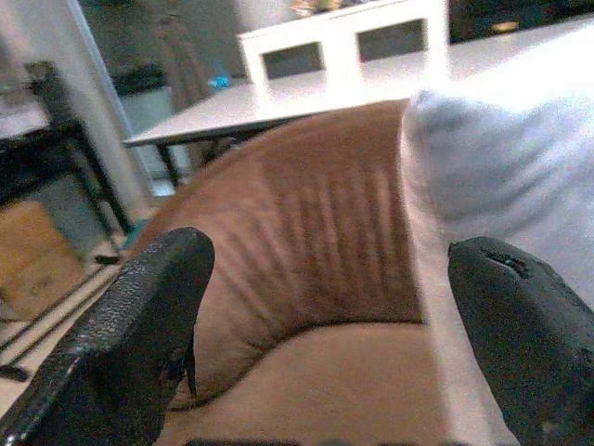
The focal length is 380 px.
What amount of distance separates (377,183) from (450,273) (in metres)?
0.54

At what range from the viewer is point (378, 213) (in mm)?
627

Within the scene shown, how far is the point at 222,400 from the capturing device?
24.20 inches

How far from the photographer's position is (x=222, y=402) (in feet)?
2.00

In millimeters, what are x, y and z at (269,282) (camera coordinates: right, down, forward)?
(-47, 102, 659)

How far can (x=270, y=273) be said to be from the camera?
65.7 cm

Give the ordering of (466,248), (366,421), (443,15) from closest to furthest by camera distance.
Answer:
1. (466,248)
2. (366,421)
3. (443,15)

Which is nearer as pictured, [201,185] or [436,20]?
[201,185]

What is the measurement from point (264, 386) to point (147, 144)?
2.052 ft

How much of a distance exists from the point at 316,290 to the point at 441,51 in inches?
34.43

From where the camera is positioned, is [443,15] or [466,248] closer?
[466,248]

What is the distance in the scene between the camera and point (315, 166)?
2.146 feet

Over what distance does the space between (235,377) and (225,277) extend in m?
0.17

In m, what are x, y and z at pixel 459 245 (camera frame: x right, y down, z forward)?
(0.043, 0.006, 0.099)

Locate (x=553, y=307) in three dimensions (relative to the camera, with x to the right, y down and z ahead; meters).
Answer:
(0.046, 0.015, 0.067)

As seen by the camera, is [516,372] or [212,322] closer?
[516,372]

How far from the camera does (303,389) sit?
0.59 metres

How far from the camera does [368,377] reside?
0.58m

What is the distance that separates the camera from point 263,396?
60.0 cm

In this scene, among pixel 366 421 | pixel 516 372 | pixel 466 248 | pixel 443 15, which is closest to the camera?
pixel 516 372

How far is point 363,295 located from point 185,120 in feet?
2.23

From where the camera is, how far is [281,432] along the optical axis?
1.736 feet

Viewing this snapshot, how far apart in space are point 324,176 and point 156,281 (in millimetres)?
590
